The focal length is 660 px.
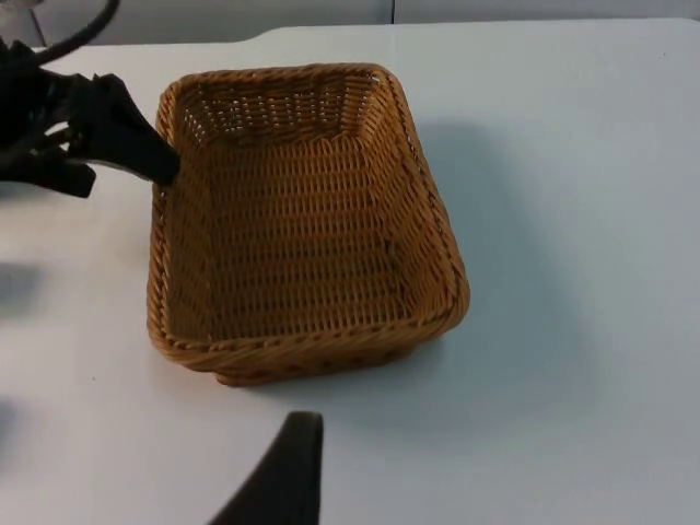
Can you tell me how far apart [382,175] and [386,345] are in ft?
0.621

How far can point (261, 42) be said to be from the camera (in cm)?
71.5

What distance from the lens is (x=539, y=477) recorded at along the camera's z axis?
1.290ft

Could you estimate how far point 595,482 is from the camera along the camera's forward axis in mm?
391

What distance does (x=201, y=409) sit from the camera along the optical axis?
0.425 m

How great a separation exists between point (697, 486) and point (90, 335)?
39.7 cm

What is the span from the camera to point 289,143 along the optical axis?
591 mm

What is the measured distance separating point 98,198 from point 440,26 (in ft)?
1.343

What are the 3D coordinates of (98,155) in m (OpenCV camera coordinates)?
(-0.140, -0.071, 0.377)

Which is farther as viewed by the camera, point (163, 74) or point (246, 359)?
point (163, 74)

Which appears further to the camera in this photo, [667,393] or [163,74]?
[163,74]

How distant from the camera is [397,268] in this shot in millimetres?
489

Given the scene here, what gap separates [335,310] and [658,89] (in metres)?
0.413

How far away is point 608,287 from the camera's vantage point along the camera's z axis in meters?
0.488

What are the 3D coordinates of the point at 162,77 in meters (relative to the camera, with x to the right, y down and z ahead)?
(-0.187, -0.205, 0.673)

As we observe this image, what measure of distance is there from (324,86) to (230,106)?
0.082 m

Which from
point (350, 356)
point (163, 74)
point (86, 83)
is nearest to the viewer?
point (86, 83)

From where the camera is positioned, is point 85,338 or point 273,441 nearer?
point 273,441

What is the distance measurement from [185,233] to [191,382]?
0.341 ft

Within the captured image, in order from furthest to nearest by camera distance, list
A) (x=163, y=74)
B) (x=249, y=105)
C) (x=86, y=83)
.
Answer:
(x=163, y=74)
(x=249, y=105)
(x=86, y=83)

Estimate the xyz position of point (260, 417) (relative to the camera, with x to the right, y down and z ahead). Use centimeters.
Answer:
(-5.5, 8.6, 42.1)

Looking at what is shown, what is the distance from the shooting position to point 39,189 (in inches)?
22.22

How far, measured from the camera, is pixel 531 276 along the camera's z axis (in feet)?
1.626
